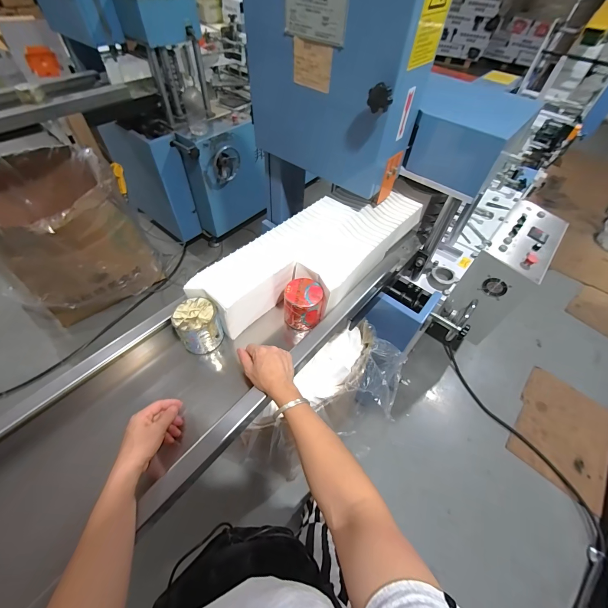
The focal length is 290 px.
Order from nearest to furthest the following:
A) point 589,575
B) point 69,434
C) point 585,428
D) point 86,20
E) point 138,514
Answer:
1. point 138,514
2. point 69,434
3. point 589,575
4. point 86,20
5. point 585,428

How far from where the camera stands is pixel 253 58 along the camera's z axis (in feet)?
2.312

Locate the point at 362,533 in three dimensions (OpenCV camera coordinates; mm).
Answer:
(60, 236, 297)

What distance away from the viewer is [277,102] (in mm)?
775

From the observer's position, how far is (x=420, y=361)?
154.0 centimetres

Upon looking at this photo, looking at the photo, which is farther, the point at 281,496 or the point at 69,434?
the point at 281,496

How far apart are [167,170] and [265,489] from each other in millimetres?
1622

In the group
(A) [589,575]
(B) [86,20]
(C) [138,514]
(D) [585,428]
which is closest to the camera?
(C) [138,514]

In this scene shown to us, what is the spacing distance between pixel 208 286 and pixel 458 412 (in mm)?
1356

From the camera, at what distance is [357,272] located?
67.9cm

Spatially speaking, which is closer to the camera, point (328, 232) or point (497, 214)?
point (328, 232)

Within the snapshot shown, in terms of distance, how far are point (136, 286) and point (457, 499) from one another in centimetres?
187.8

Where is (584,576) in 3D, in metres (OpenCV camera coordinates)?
(0.999, 0.970, 1.031)

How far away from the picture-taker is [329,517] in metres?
0.354

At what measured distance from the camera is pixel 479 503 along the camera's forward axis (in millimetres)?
1180

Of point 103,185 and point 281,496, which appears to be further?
point 103,185

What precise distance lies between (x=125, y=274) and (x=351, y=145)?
145.6 centimetres

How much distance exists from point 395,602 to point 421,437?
1263 mm

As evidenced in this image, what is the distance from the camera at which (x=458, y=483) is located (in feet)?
4.013

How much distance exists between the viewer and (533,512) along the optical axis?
45.04 inches

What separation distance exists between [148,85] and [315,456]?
5.898 ft

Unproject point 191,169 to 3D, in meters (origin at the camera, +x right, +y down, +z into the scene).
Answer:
(-0.631, -0.758, 1.631)

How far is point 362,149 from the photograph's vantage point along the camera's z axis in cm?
65.7
